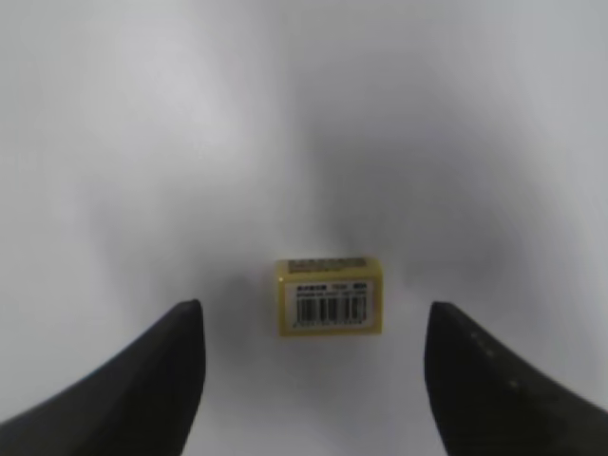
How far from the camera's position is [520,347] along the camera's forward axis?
0.160 metres

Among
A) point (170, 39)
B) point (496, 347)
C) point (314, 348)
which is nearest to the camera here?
point (496, 347)

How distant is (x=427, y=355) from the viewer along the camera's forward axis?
12.0 centimetres

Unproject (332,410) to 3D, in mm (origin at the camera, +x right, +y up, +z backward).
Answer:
(10, -70, -163)

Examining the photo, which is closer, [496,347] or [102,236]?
[496,347]

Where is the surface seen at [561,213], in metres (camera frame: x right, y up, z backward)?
(0.082, -0.001, -0.149)

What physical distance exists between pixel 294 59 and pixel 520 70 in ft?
0.217

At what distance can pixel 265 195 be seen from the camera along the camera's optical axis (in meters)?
0.142

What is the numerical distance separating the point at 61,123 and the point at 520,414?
0.132m

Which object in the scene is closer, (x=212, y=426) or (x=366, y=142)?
(x=366, y=142)

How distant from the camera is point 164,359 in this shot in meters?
0.091

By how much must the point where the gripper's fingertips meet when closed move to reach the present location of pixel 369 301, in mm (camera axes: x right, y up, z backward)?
(17, 8, -20)

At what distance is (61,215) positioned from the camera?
140 mm

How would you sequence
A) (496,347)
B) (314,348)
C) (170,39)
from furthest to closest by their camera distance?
1. (314,348)
2. (170,39)
3. (496,347)

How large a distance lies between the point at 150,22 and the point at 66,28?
23 mm

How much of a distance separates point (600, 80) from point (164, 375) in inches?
5.65

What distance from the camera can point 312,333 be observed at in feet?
0.466

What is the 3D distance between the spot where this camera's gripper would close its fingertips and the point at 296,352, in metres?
0.039

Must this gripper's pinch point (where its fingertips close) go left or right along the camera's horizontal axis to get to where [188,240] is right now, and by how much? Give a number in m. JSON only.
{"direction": "left", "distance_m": 0.038}

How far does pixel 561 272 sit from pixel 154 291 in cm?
13.2

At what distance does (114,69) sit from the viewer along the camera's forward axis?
13.1 centimetres

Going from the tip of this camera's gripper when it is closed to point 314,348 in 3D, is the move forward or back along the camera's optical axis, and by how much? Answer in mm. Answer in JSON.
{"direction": "forward", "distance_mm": 36}

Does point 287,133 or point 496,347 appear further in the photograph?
point 287,133

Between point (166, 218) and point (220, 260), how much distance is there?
2.1cm

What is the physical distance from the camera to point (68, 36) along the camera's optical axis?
0.422ft

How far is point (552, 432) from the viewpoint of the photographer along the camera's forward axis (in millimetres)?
66

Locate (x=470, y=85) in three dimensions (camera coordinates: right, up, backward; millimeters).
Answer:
(49, 36, -138)
